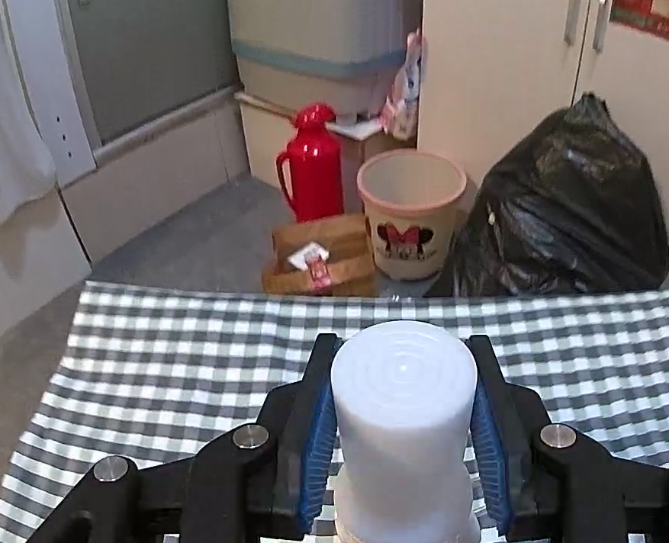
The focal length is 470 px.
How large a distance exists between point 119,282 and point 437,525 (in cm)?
119.5

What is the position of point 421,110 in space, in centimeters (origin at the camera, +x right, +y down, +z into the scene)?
(19.0, -36.1, 100.0)

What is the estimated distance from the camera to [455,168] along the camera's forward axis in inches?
39.51

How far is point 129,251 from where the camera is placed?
4.062 ft

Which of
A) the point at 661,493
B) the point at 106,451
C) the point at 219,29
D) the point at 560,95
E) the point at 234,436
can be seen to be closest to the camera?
the point at 661,493

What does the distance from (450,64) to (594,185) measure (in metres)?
0.400

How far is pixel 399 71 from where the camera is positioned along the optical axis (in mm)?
945

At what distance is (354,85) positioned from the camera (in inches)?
39.24

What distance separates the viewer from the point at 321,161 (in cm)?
98.4

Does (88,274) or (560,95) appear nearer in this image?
(560,95)

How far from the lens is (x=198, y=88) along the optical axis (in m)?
1.217

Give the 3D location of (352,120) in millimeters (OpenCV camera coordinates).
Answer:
(36, -354, 1066)

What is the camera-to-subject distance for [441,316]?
33.7cm

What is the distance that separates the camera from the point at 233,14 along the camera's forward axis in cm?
108.9

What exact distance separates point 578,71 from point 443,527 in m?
0.822

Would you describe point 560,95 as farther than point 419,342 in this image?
Yes

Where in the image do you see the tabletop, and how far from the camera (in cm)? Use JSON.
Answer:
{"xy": [610, 340], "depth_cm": 30.0}

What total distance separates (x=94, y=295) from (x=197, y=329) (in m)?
0.100
